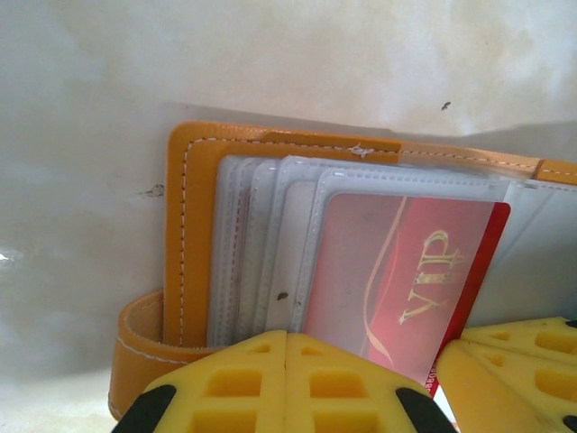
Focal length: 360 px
how far away is the card holder located at <188, 234> from the camera in this shot
In cm, please.
=> 7.8cm
What is the distance between the camera and the VIP card located at <397, 280>? In cm, please.
=> 9.4cm
For this image, determine the depth of the spot at pixel <141, 43>. In cm, please.
=> 6.8cm
Which sits further from the lens, the spot at pixel <293, 380> or the spot at pixel <558, 155>?
=> the spot at pixel <558, 155>
Q: distance between the VIP card located at <397, 280> and the card holder located at <188, 234>? In cm, please.
=> 5.5cm
Give me the depth of the spot at pixel <564, 231>. In cm, please.
=> 10.6cm
